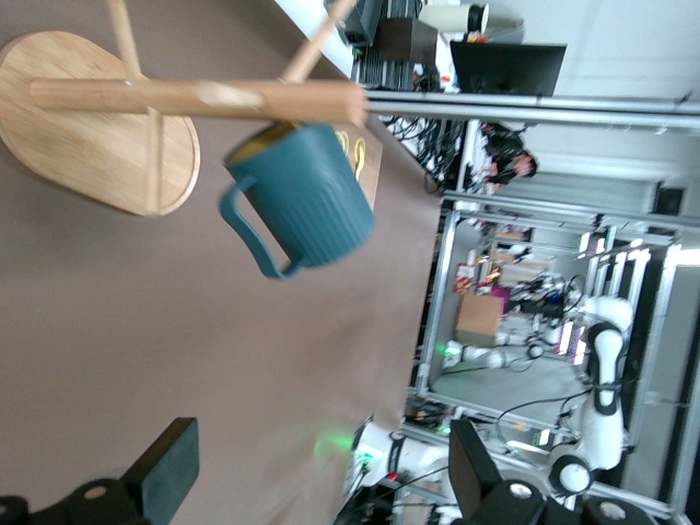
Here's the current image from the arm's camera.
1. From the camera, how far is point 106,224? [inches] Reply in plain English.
I'd say 16.9 inches.
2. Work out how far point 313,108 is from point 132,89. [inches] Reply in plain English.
Around 5.8 inches, point to point.
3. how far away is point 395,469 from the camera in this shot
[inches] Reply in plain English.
I'd estimate 53.6 inches.
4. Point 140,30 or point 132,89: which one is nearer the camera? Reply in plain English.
Should be point 132,89.
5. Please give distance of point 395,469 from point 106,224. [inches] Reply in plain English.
My estimate is 48.3 inches.
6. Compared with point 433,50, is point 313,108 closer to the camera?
Yes.
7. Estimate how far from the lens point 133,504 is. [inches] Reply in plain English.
That's 3.9 inches.
